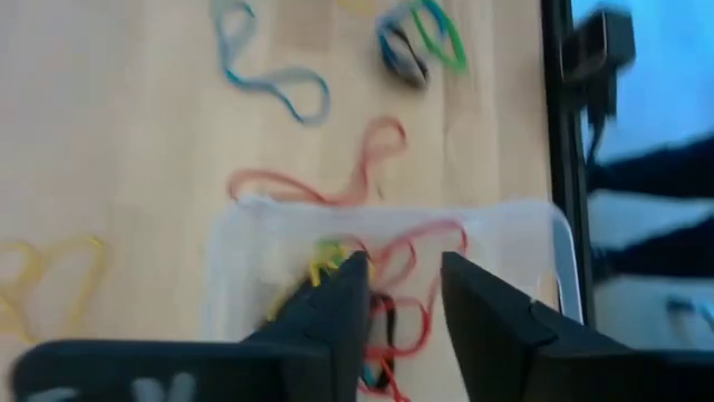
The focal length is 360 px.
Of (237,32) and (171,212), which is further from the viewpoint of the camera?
(237,32)

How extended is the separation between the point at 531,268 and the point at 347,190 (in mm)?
155

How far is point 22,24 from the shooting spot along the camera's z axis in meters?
0.258

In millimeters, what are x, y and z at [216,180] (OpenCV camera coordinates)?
(-102, -18, 257)

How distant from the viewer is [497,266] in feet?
0.905

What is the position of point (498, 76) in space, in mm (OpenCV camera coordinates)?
(119, -111, 310)

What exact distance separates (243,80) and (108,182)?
119 millimetres

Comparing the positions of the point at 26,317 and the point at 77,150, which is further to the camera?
the point at 77,150

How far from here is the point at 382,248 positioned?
0.866 ft

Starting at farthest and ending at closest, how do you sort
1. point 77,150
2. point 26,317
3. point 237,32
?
point 237,32
point 77,150
point 26,317

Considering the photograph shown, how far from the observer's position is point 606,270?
1.038ft

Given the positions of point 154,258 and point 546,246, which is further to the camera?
point 546,246

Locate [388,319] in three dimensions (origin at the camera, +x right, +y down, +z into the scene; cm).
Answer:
(2.0, 8.0, 25.3)

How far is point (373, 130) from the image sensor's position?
0.282m

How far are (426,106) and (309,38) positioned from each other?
109 millimetres

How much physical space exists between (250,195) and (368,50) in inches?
5.98

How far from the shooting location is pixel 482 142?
295 millimetres

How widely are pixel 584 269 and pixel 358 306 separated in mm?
273

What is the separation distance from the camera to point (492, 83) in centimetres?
30.7

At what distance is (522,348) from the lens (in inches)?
2.31

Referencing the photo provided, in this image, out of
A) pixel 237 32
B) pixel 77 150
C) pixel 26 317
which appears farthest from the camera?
pixel 237 32

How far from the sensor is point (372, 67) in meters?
0.293

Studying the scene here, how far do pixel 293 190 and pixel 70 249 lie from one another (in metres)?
0.150
